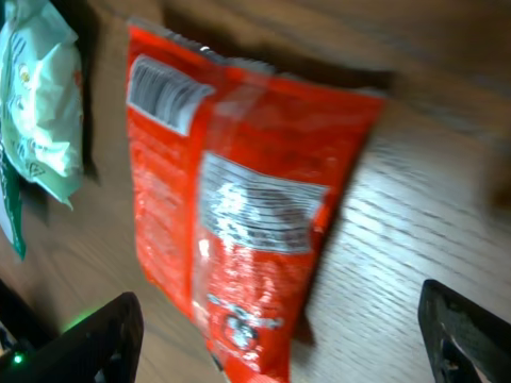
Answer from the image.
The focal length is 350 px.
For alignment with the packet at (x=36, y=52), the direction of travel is left.
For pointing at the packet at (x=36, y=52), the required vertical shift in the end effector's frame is up.
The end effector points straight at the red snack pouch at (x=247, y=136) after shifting 0.8 centimeters to the left and 4.0 centimeters up.
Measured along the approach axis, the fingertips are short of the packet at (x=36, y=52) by 10.7 centimeters.
